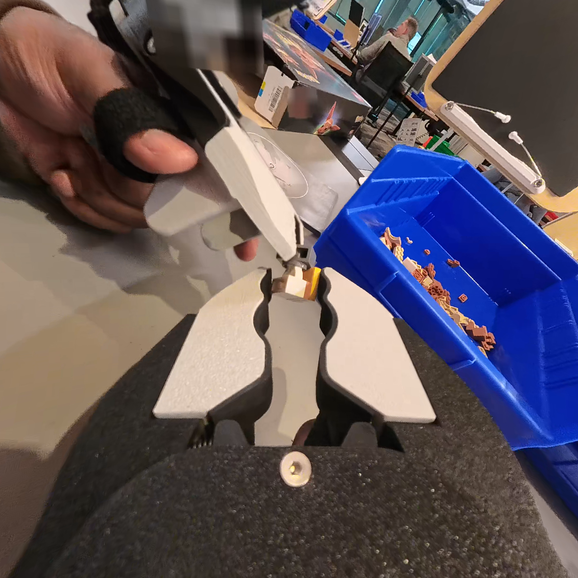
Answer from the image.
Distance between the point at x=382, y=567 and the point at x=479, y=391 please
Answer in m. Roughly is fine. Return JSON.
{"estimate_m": 0.18}
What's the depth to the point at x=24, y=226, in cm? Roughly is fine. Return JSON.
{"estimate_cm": 16}
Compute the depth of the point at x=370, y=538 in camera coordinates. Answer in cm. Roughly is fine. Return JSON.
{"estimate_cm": 4}
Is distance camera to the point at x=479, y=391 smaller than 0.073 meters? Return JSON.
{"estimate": false}
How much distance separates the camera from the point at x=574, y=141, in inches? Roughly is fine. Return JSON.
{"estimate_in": 15}
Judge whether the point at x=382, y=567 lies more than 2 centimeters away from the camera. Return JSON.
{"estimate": true}
